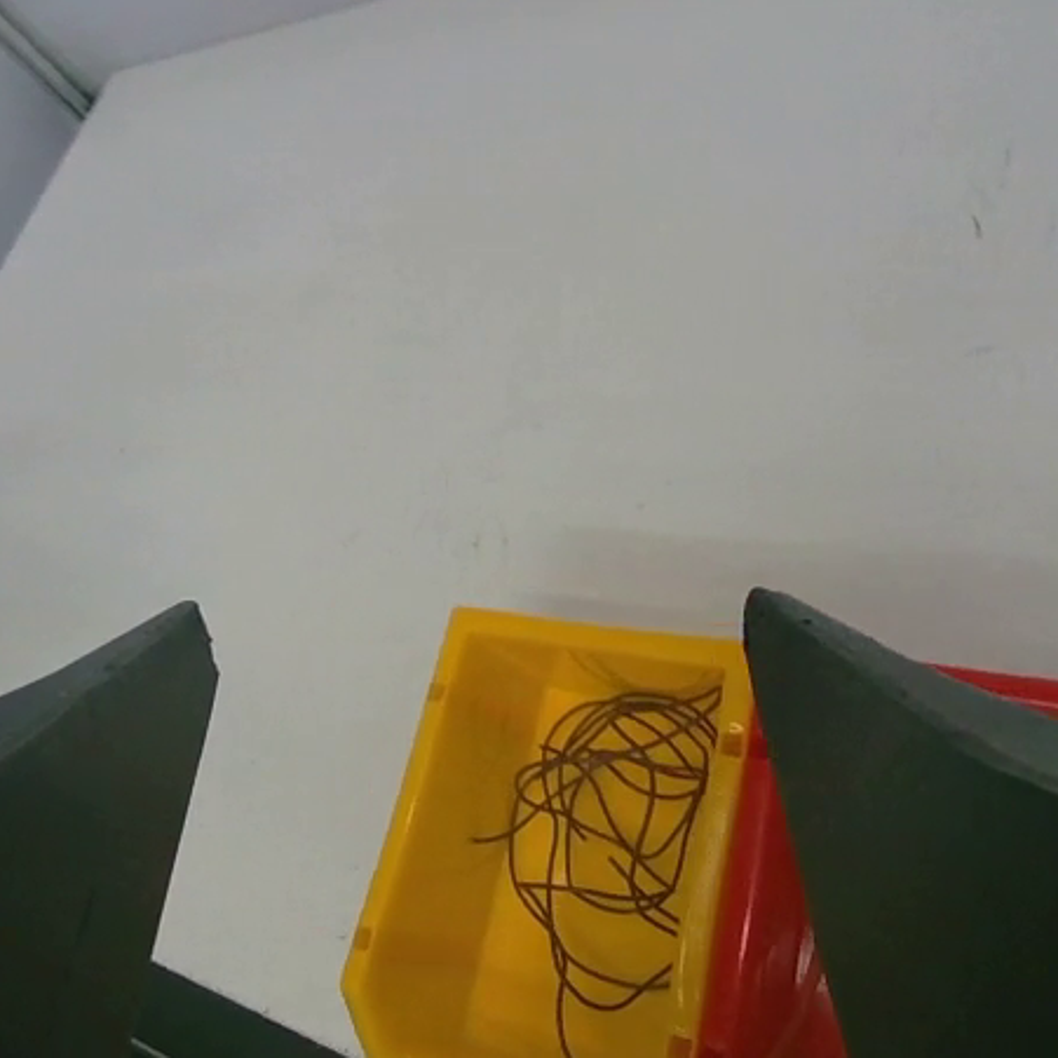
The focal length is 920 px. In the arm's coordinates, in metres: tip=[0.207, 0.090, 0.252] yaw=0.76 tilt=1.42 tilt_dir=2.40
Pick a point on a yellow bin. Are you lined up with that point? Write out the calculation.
Yellow bin: at (451, 977)
Spot straight below the gripper: (717, 808)
Gap right in the picture ≈ -0.121 m
Gap up in the picture ≈ -0.041 m
Picture right, in the arm's axes = (cos(yaw), sin(yaw)) = (cos(0.76), sin(0.76)) = (0.725, 0.689)
Picture up, in the arm's axes = (-sin(yaw), cos(yaw)) = (-0.689, 0.725)
Move = gap right · picture right + gap up · picture up = -0.121 · (0.725, 0.689) + (-0.041) · (-0.689, 0.725) = (-0.059, -0.113) m
Goal = tip + move = (0.207, 0.090) + (-0.059, -0.113) = (0.148, -0.023) m
Distance to move = √((-0.059)² + (-0.113)²) = 0.127 m
Lined up (within 0.02 m)? 0.127 ≥ 0.02, so no
